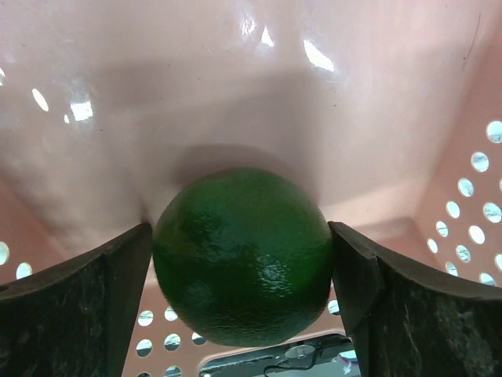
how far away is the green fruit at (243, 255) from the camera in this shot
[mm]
The distance from the camera to the green fruit at (243, 255) is 105 millimeters.

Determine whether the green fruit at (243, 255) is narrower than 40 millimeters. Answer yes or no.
No.

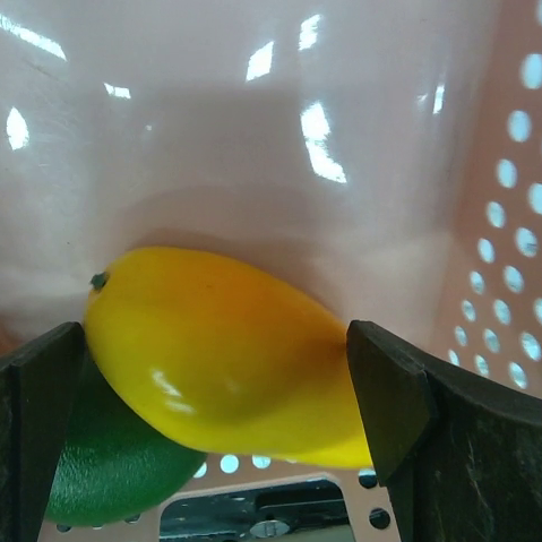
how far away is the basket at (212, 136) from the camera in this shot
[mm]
The distance from the camera to the basket at (212, 136) is 140 millimeters.

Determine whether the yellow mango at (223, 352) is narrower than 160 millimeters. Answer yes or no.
Yes.

